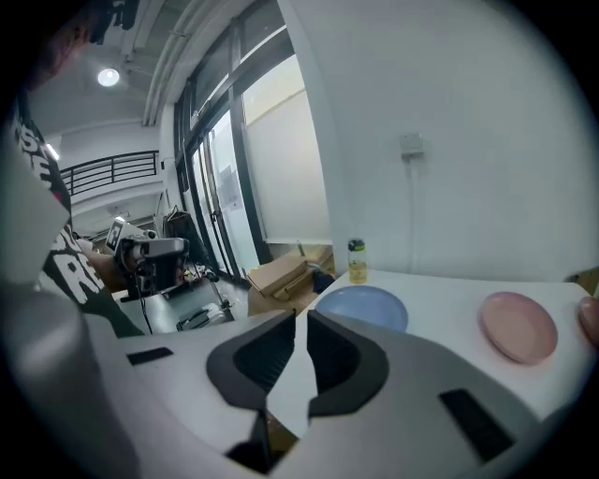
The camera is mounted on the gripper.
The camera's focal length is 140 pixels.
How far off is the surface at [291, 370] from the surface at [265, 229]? About 130.1 cm
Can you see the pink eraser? No
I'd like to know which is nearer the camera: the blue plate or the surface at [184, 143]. The blue plate
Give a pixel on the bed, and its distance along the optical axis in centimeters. I can't tell, because I don't see any bed.
